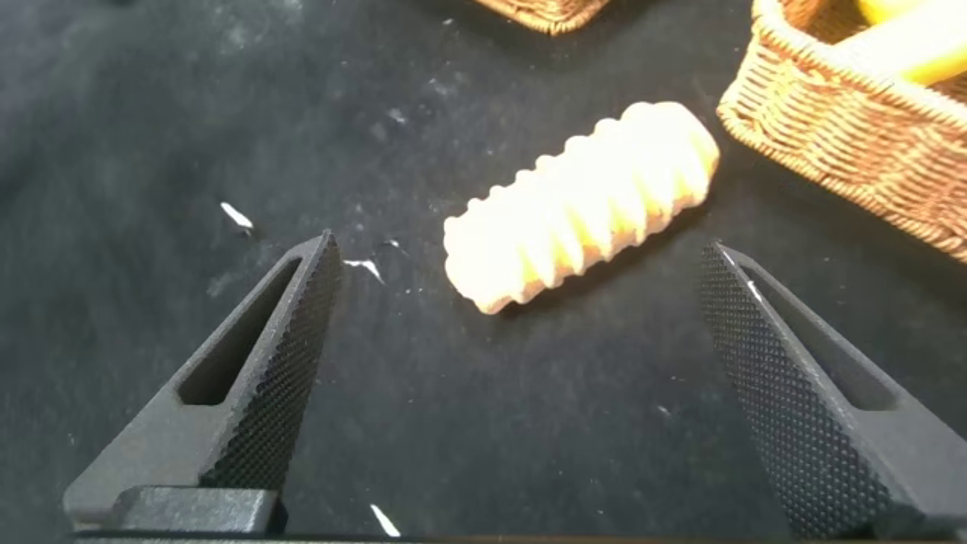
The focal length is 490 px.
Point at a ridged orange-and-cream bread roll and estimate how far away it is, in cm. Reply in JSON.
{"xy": [602, 195], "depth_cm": 23.1}
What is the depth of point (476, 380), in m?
0.242
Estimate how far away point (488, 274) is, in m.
0.231
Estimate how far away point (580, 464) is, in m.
0.218
